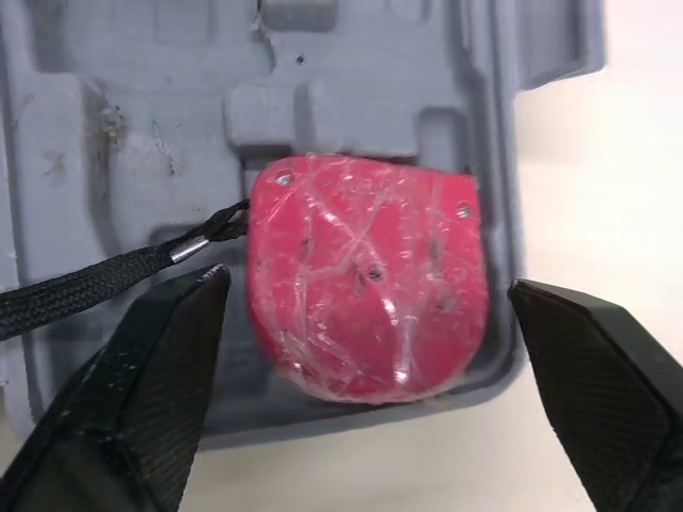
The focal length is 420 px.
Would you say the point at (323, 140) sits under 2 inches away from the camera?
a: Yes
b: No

b

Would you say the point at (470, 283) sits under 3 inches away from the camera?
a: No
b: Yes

a

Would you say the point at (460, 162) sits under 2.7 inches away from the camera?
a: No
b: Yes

a

